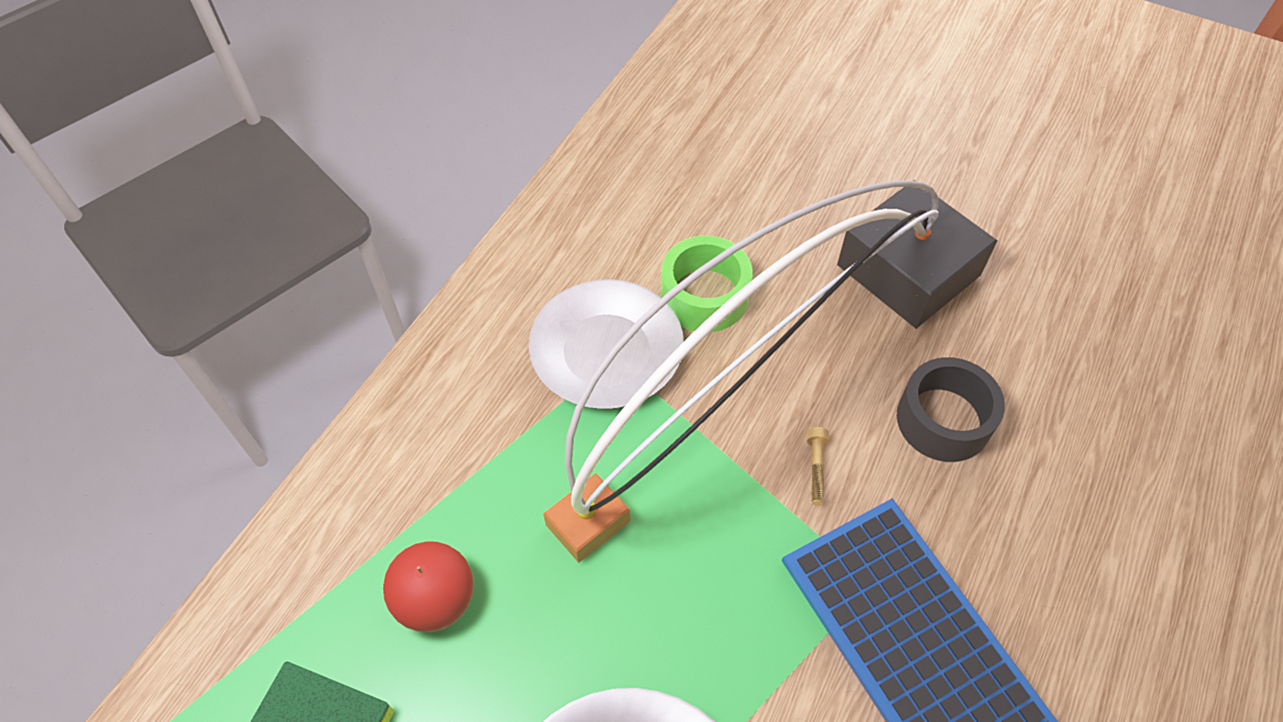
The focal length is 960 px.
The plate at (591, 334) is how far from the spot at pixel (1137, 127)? Somewhere around 777 millimetres.
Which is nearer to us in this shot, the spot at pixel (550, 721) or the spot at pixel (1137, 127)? The spot at pixel (550, 721), by the look of it.
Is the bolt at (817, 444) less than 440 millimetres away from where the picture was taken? no
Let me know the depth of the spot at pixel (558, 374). Depth: 1034 millimetres.
